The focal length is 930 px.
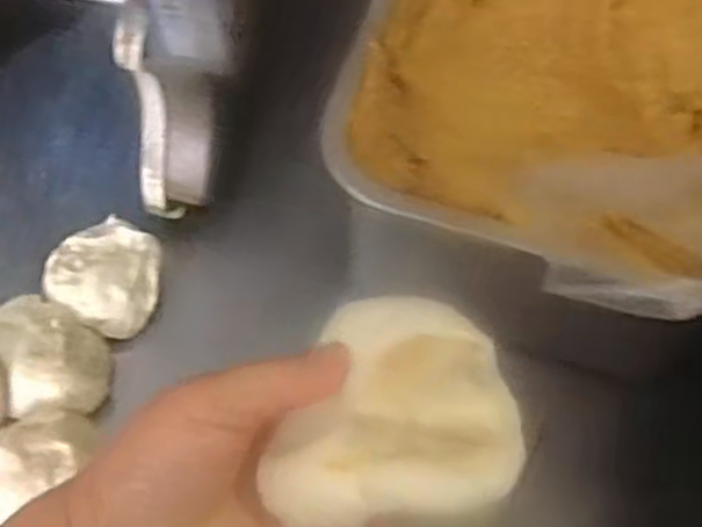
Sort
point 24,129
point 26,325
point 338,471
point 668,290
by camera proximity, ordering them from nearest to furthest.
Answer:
point 338,471, point 668,290, point 26,325, point 24,129

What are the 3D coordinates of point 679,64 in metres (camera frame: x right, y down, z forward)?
(0.168, -0.103, 0.507)

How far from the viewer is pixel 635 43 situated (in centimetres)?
51.8

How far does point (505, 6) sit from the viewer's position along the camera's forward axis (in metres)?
0.553

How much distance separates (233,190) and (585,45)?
0.817 feet

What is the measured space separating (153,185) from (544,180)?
25.3 centimetres

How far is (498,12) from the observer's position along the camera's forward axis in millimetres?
554

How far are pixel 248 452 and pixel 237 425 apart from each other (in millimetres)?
14

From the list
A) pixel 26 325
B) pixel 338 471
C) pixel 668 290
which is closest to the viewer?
pixel 338 471

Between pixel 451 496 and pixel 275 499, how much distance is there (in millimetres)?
58

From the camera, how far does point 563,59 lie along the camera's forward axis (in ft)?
1.790

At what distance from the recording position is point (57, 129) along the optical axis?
65.0 cm

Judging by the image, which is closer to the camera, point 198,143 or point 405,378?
point 405,378

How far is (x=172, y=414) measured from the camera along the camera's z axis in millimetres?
306

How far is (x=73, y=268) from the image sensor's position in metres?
0.567

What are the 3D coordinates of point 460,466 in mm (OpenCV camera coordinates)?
(34, 65, 302)

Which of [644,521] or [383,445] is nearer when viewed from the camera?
[383,445]

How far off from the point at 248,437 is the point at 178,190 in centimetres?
29.8

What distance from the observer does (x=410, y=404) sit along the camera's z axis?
0.995 feet

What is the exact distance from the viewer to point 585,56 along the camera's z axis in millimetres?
538

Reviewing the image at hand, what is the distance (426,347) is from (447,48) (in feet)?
0.966

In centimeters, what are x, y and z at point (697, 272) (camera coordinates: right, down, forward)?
(14.8, 0.4, 42.2)

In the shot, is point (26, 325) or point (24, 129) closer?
point (26, 325)
